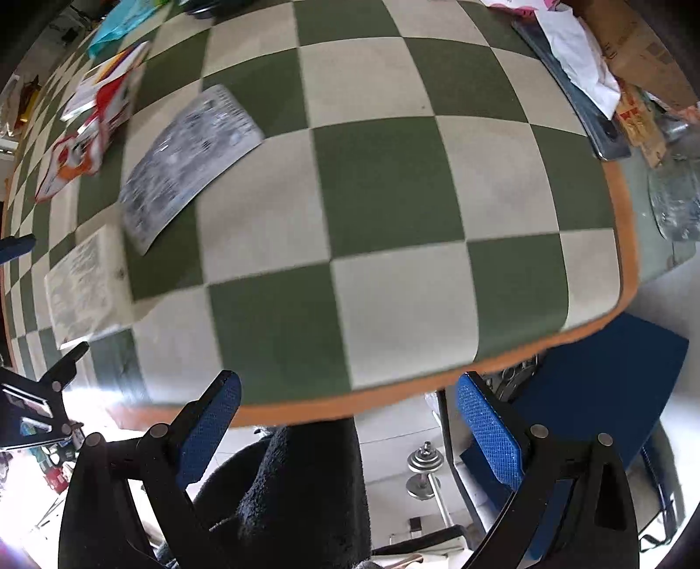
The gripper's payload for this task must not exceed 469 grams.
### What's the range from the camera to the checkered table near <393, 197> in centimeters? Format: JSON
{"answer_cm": 12.7}

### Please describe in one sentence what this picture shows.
The picture shows a wide-angle view from a gripper over a checkered tabletop with several packets and other items around its edges, and a person's dark-clothed leg below.

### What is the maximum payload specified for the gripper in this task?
The maximum payload is 469 grams.

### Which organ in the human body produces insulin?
The pancreas

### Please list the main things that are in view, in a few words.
Checkered table, silvery sheet, packets, clear glass container, gripper fingers, leg

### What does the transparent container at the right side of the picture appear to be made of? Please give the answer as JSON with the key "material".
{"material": "glass or clear plastic"}

